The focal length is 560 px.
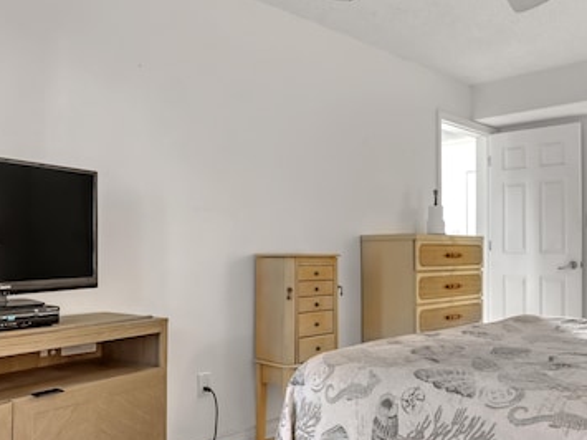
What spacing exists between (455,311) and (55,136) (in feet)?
8.51

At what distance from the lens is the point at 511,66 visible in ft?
13.8

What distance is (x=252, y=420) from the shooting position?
10.2 ft

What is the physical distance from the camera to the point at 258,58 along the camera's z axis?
127 inches

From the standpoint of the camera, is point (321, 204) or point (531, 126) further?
point (531, 126)

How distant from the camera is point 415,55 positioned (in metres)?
4.04

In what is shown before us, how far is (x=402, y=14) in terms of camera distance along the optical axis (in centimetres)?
333

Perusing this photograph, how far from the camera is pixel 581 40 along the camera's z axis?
141 inches

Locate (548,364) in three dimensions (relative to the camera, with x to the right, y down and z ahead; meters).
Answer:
(0.74, 0.42, 1.53)

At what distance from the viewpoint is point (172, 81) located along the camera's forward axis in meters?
2.88

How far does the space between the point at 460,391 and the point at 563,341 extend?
0.77 m

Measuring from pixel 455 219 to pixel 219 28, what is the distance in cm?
365

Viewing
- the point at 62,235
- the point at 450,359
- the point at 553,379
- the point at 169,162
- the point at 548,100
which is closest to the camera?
the point at 553,379

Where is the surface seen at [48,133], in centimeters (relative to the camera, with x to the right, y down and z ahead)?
(-102, -36, 250)

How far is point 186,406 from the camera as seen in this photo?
2.85 meters

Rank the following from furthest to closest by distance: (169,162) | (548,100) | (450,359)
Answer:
1. (548,100)
2. (169,162)
3. (450,359)

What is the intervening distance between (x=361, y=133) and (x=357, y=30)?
66cm

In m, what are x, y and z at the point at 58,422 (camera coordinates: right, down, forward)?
(-0.77, 0.68, 1.96)

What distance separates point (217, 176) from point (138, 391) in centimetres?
123

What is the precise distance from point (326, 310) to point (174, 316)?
0.79m

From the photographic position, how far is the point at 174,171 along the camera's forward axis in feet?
9.41

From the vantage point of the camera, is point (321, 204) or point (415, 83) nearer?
point (321, 204)

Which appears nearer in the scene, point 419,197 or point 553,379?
point 553,379
